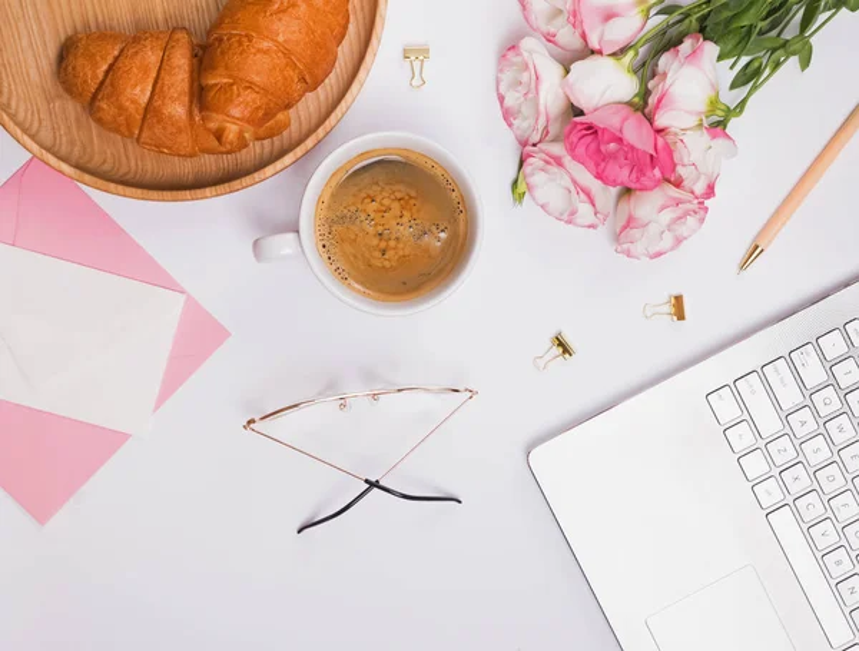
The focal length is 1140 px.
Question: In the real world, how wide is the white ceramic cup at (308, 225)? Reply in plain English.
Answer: The width of the white ceramic cup at (308, 225) is 0.096 m.

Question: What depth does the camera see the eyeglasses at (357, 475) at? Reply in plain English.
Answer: In camera coordinates, the eyeglasses at (357, 475) has a depth of 0.677 m.

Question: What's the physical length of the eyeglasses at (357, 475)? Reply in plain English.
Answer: The length of the eyeglasses at (357, 475) is about 0.136 m.

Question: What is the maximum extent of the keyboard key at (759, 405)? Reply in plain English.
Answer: A ruler laid along the keyboard key at (759, 405) would read about 0.038 m.

